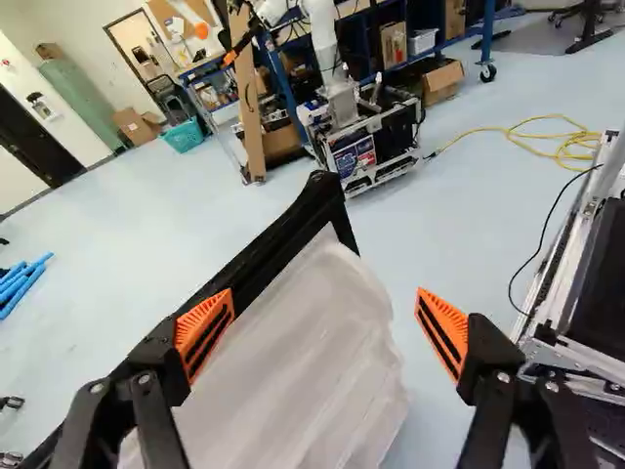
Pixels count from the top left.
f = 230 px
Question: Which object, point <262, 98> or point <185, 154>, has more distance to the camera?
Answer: point <185, 154>

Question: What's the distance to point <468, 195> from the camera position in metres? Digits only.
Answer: 1.25

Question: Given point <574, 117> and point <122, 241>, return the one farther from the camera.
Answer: point <122, 241>

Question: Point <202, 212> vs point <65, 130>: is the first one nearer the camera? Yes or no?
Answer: Yes.

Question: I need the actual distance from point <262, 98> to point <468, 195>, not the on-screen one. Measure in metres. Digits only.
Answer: 2.05

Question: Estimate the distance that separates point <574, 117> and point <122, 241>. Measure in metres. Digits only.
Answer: 3.60

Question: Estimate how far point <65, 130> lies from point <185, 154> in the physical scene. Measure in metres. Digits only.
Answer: 3.40

